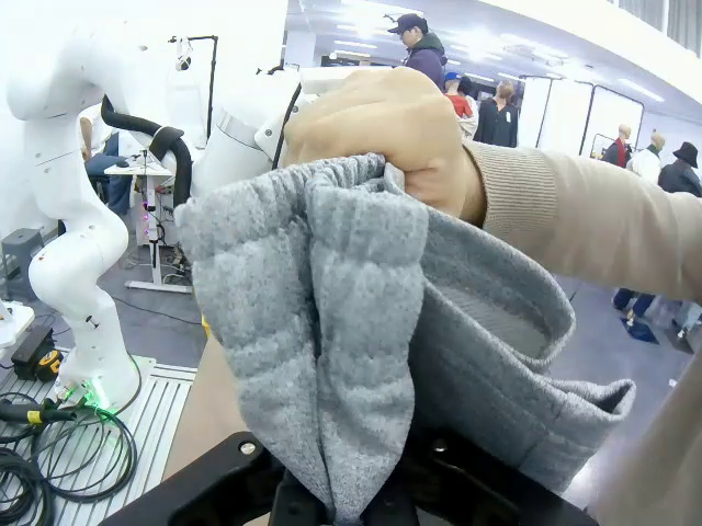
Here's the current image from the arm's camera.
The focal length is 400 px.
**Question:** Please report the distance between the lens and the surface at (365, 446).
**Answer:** Approximately 8.3 cm.

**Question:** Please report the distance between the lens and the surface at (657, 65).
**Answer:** Approximately 304.5 cm.

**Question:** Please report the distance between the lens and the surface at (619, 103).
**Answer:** Approximately 392.7 cm.

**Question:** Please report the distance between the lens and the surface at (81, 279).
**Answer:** Approximately 57.5 cm.

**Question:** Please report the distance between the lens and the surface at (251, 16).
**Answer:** Approximately 311.7 cm.

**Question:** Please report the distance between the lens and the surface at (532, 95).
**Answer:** Approximately 519.8 cm.

